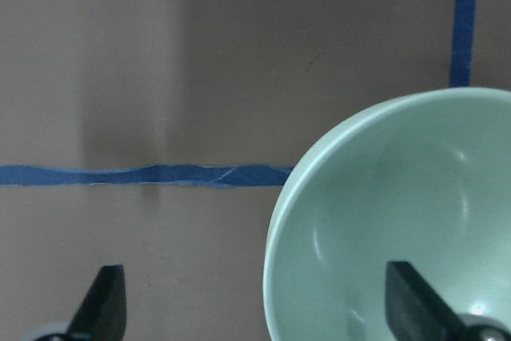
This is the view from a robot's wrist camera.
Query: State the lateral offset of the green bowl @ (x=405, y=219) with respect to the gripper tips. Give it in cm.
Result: Approximately 7.3 centimetres right.
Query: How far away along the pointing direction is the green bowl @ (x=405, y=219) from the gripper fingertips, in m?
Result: Approx. 0.043 metres.
